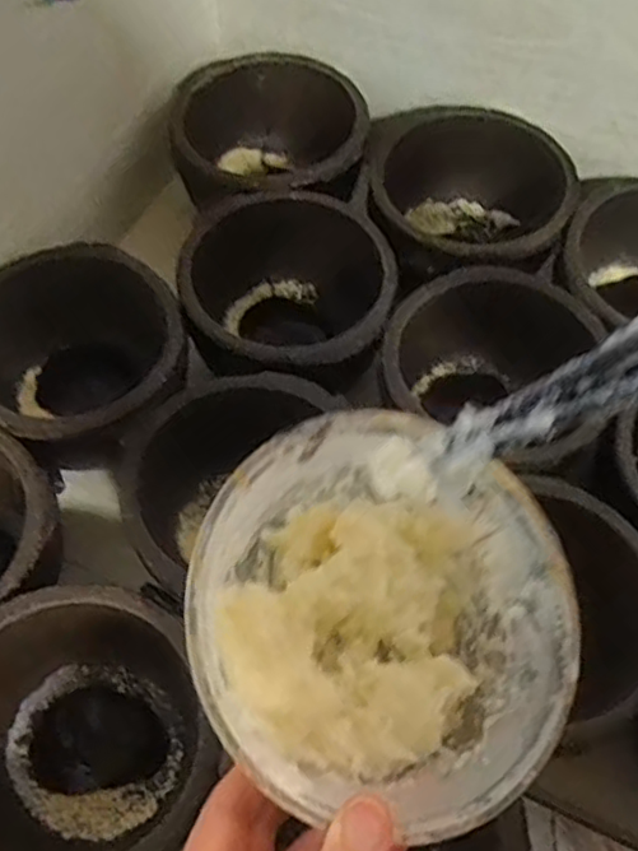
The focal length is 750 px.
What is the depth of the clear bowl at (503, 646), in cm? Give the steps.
Endpoints: (408, 413), (408, 846)
Physical size ≈ 15.8 cm
Size in pixels = 846 − 413 = 433 px
Depth = focal length × physical size ÷ size in pixels = 750 × 15.8 ÷ 433 = 27.4 cm
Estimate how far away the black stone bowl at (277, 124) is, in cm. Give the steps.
Endpoints: (168, 129), (370, 129)
Physical size ≈ 15.8 cm
Size in pixels = 370 − 168 = 202 px
Depth = focal length × physical size ÷ size in pixels = 750 × 15.8 ÷ 202 = 58.7 cm
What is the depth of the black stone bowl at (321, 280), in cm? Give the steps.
Endpoints: (175, 281), (398, 281)
Physical size ≈ 15.7 cm
Size in pixels = 398 − 175 = 223 px
Depth = focal length × physical size ÷ size in pixels = 750 × 15.7 ÷ 223 = 52.8 cm
